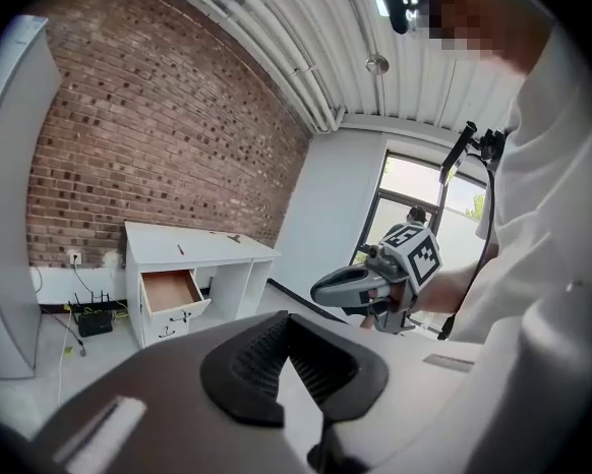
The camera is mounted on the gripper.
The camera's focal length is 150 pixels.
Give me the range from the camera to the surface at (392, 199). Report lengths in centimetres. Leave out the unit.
221.3

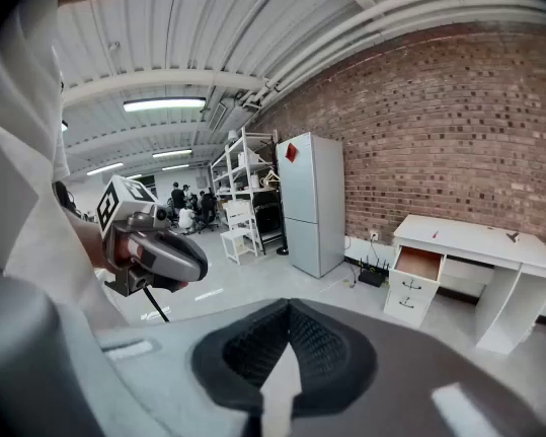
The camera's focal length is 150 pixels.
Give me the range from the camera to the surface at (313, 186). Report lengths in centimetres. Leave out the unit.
139.6

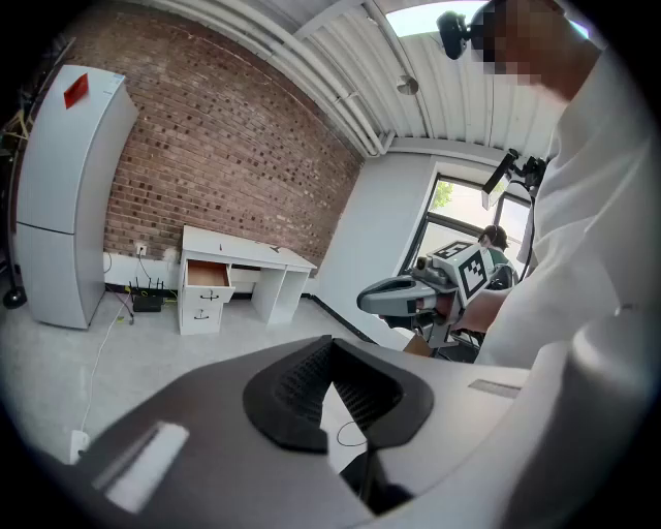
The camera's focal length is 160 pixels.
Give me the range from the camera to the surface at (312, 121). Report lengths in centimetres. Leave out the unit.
155.4

